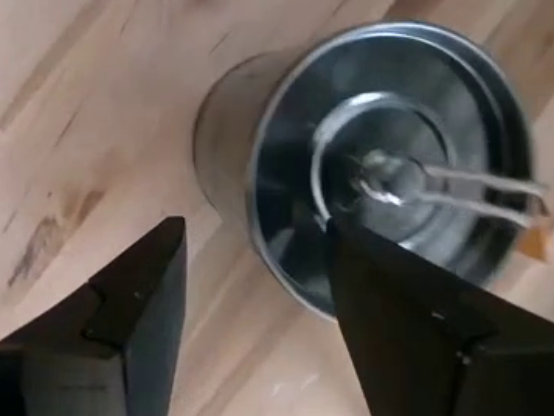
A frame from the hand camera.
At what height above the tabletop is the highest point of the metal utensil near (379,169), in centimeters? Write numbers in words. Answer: nine centimetres
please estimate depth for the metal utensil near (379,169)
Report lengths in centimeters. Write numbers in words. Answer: twelve centimetres
